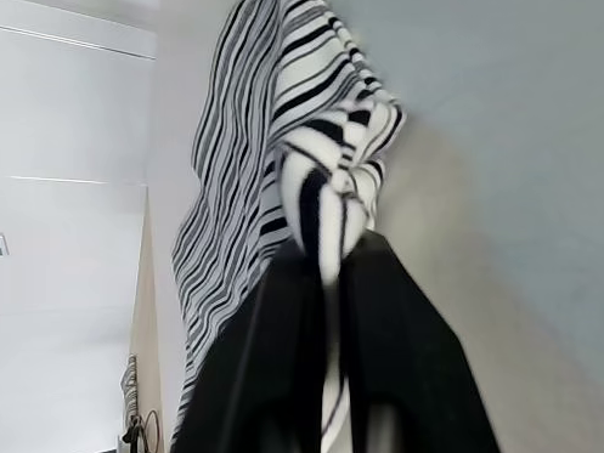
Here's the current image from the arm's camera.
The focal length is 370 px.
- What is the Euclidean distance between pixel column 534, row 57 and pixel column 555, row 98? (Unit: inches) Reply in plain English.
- Pixel column 555, row 98 lies at a distance from pixel column 534, row 57 of about 0.5 in.
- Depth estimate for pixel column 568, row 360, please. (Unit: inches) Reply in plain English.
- The depth of pixel column 568, row 360 is 3.0 in.
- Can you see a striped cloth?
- yes
